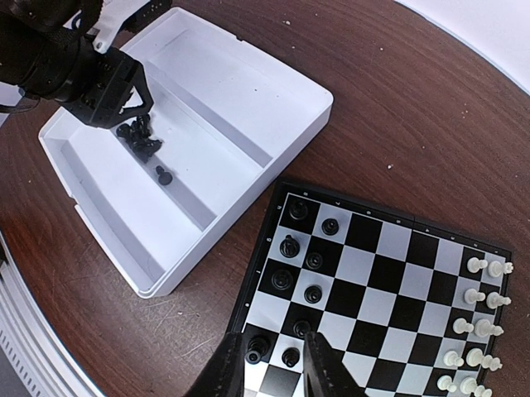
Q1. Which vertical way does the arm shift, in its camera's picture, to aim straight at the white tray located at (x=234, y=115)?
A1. up

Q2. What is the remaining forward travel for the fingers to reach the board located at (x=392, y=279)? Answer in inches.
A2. 4.9 inches

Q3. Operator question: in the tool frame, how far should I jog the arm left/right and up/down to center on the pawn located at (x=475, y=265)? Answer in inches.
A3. right 8.2 inches and down 2.7 inches

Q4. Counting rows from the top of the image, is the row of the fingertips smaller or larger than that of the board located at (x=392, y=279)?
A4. larger

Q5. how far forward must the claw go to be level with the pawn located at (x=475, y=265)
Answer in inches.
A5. 4.6 inches

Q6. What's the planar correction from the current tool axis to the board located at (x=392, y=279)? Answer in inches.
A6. right 4.4 inches and down 3.1 inches

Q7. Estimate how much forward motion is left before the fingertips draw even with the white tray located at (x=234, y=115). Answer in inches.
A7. 10.1 inches

